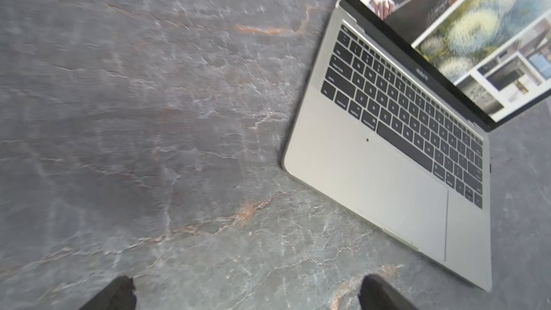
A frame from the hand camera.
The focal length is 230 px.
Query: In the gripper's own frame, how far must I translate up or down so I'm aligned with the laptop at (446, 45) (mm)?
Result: up 73
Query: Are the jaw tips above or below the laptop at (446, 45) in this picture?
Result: Below
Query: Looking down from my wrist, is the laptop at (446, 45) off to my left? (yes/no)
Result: No
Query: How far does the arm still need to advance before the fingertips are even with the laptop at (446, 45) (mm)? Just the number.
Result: 258
